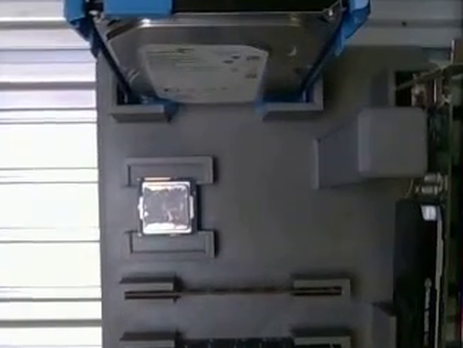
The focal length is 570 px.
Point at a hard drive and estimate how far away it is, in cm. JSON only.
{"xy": [209, 58], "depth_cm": 26.1}
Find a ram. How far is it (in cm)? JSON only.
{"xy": [236, 342], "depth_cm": 37.0}
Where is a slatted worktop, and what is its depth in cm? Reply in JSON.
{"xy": [17, 52], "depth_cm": 36.9}
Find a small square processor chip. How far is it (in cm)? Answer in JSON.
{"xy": [165, 208], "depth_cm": 35.5}
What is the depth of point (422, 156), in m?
0.232
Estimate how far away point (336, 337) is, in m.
0.353
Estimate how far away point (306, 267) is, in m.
0.368
